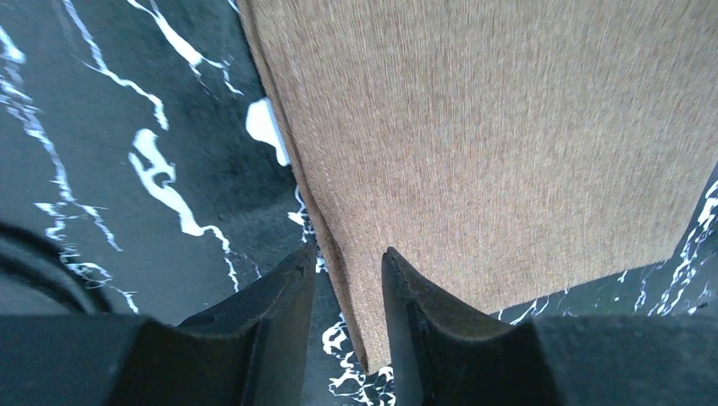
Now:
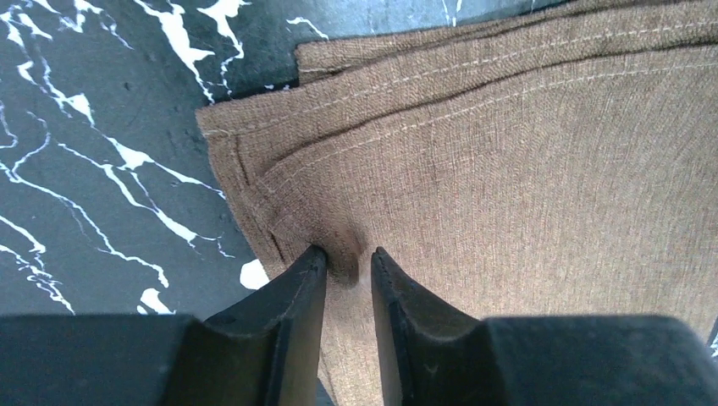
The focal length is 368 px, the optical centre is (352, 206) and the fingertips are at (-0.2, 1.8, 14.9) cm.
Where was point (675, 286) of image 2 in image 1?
[668, 167]
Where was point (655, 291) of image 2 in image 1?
[649, 173]
